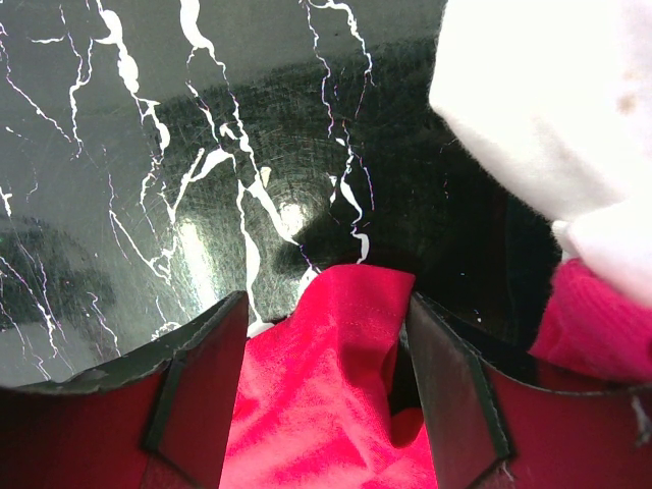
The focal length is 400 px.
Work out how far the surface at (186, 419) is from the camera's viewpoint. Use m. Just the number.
0.087

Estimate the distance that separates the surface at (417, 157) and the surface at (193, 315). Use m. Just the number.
0.123

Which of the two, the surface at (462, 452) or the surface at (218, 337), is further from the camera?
surface at (218, 337)

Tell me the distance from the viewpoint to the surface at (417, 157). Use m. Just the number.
0.133

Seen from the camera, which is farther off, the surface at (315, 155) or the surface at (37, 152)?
surface at (37, 152)

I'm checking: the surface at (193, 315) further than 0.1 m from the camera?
Yes.

